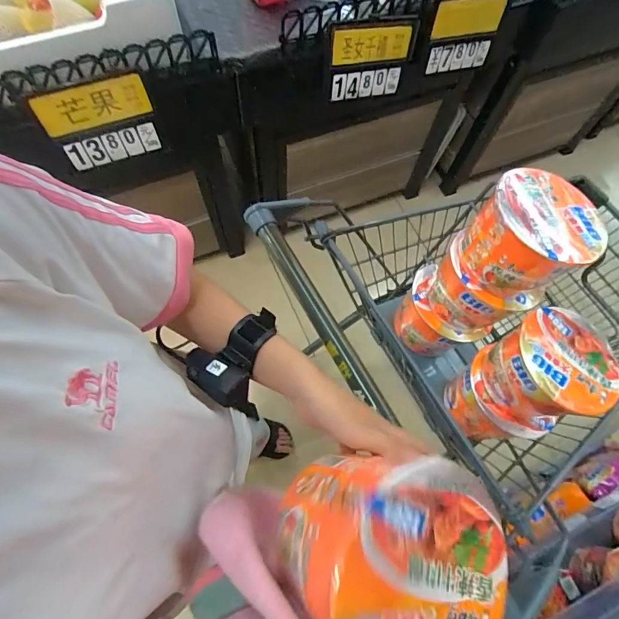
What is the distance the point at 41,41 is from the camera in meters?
0.654

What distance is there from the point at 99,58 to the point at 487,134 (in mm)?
1327

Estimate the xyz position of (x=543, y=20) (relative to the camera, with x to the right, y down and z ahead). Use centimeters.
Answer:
(59.5, -73.5, 99.9)

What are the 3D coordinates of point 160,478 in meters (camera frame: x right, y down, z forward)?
(-0.110, 0.124, 0.289)

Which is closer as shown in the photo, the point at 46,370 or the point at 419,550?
the point at 46,370

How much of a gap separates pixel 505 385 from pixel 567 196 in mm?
262

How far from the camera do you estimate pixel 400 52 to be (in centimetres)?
88.9

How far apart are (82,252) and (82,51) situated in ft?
2.058

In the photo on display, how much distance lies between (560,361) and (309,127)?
2.603ft

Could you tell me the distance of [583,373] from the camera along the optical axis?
1.670ft

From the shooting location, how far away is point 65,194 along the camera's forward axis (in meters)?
0.264

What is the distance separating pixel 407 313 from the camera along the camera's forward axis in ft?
2.216

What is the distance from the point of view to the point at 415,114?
1.219 metres

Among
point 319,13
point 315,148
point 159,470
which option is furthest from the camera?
point 315,148

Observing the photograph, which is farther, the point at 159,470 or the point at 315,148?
the point at 315,148

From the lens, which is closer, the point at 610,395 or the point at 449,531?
the point at 449,531

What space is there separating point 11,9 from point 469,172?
1.574 m

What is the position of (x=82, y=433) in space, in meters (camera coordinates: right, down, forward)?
(-0.130, 0.071, 0.225)

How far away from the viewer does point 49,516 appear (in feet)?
0.676

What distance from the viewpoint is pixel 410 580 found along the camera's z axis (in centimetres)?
23.8

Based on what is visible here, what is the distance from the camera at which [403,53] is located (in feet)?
2.923

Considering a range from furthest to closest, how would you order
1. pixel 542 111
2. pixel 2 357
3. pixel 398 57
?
pixel 542 111 → pixel 398 57 → pixel 2 357

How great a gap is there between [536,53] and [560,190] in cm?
89.0
